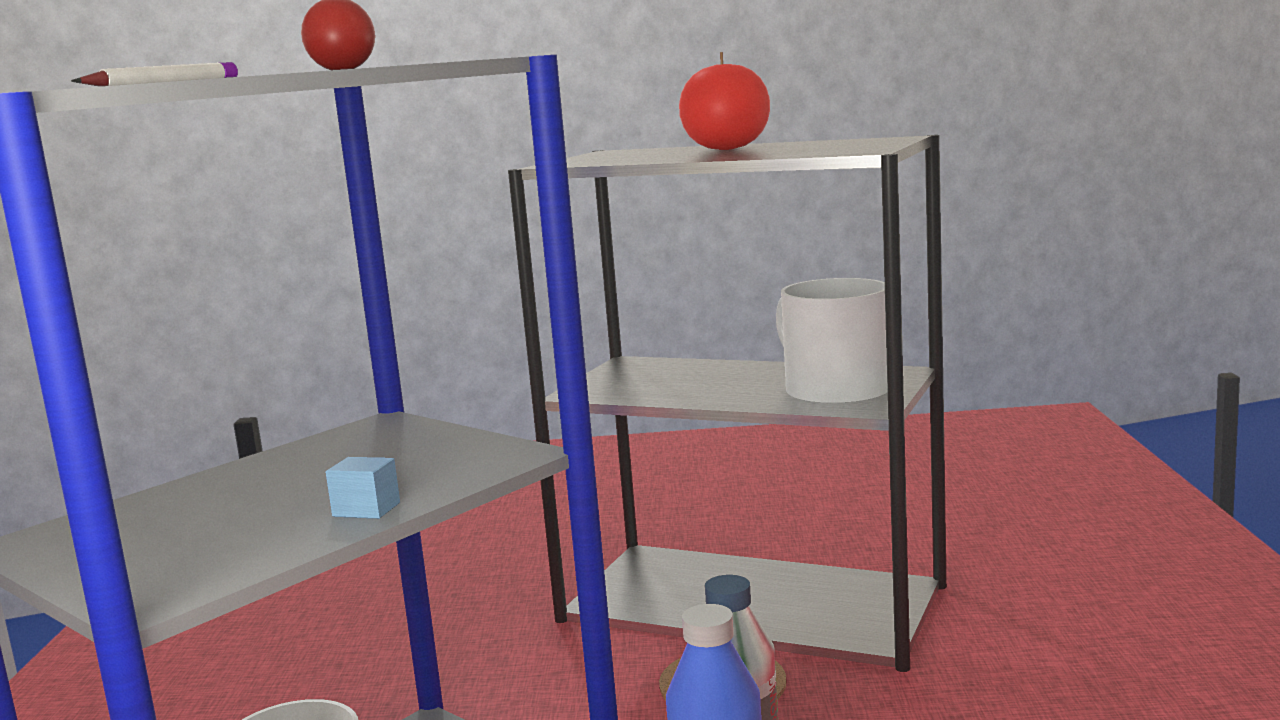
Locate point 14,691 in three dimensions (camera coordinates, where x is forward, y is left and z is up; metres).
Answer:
(1.047, 0.551, -0.292)

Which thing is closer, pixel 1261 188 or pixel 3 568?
pixel 3 568

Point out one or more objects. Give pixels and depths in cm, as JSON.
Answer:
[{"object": "pen", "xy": [159, 74], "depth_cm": 63.4}, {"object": "block", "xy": [363, 487], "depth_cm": 66.8}]

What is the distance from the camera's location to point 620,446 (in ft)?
3.95

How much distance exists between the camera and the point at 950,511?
1277mm

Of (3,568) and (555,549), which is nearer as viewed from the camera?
(3,568)

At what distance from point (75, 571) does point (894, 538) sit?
0.59 m

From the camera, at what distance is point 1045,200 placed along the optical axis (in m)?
3.92

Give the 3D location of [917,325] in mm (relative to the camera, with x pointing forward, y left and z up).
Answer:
(3900, -911, 113)

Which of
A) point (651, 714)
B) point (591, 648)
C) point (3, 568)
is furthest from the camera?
point (651, 714)

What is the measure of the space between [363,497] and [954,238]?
11.288 ft

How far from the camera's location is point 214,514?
69.9 centimetres

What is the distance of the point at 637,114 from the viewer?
350.3 centimetres

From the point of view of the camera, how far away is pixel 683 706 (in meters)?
0.70

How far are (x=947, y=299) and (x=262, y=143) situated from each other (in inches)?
85.96

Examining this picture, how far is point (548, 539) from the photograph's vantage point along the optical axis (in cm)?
107.4

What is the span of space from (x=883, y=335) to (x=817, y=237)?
281.2cm

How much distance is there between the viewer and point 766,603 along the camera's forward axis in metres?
1.08
